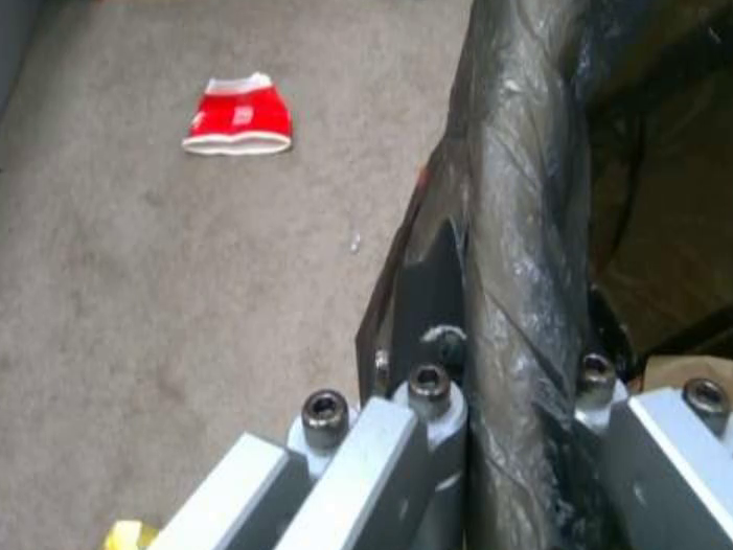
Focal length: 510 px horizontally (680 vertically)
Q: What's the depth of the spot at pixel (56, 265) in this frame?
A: 67.4 centimeters
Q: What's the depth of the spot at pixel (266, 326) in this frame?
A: 59.8 centimeters
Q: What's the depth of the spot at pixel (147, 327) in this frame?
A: 61.3 centimeters
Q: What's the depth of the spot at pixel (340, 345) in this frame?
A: 57.5 centimeters
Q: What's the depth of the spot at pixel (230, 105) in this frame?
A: 80.6 centimeters
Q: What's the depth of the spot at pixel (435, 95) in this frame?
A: 83.4 centimeters
